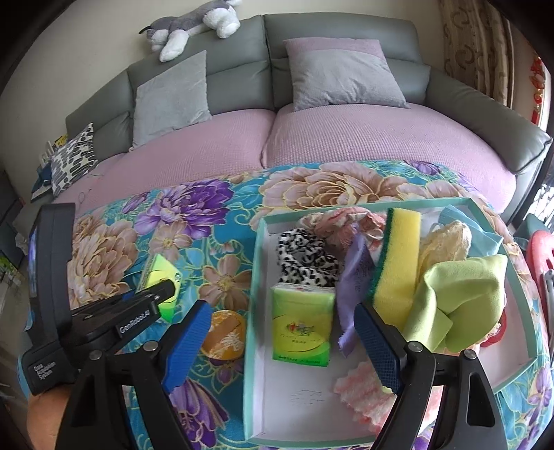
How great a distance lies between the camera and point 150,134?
663mm

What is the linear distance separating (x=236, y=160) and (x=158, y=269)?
13.33 inches

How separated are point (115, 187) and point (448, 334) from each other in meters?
0.779

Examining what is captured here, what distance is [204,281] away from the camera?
0.238m

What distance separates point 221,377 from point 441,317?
197 millimetres

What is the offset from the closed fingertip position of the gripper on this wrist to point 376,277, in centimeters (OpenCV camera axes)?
(6.2, -1.5, 0.1)

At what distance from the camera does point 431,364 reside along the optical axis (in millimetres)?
55

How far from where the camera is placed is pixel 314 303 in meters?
0.145

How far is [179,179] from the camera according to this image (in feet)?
1.388

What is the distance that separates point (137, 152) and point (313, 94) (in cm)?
67.4

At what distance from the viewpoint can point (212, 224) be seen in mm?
297

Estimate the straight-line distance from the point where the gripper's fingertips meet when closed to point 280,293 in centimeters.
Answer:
2.5

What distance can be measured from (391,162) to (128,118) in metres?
1.269

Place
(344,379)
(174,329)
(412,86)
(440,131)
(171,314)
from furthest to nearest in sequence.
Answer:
(412,86)
(440,131)
(171,314)
(344,379)
(174,329)

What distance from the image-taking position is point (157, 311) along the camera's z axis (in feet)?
0.437

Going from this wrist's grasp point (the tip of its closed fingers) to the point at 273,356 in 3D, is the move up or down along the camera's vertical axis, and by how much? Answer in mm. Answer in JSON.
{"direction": "down", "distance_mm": 56}

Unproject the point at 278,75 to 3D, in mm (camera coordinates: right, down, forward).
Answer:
(-8, -713, 692)

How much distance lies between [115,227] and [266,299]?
37.0cm

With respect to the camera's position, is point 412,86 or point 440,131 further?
point 412,86

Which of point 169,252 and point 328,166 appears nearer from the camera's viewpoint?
point 169,252

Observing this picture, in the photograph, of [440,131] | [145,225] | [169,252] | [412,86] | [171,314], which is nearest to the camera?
[171,314]

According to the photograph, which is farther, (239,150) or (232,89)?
(232,89)

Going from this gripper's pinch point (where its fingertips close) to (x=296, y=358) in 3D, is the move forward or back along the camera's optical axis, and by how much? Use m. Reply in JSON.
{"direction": "forward", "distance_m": 0.021}

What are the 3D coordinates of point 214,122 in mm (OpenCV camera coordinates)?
(-236, -437, 644)

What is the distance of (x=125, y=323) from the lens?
100 mm

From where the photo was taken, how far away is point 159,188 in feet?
1.356

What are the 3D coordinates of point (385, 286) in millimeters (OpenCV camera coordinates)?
(65, 26, 120)
